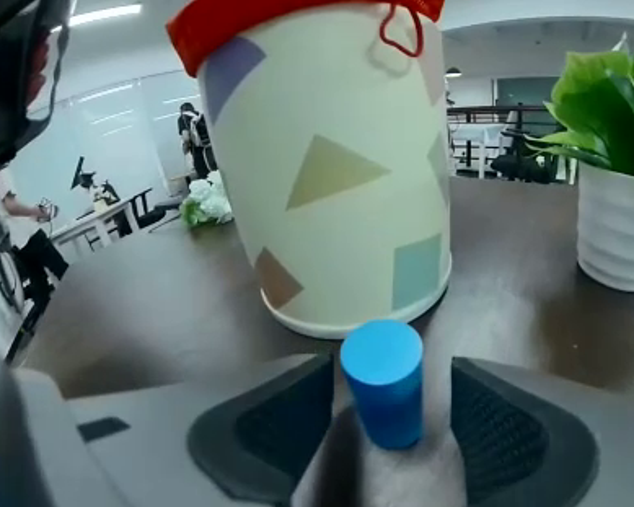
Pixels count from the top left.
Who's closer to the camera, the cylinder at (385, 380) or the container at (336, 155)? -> The cylinder.
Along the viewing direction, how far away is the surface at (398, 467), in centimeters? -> 9 cm.
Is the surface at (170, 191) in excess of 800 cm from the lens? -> No.
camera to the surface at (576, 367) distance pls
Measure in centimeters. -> 8 cm.
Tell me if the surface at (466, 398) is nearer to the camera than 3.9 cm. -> No.
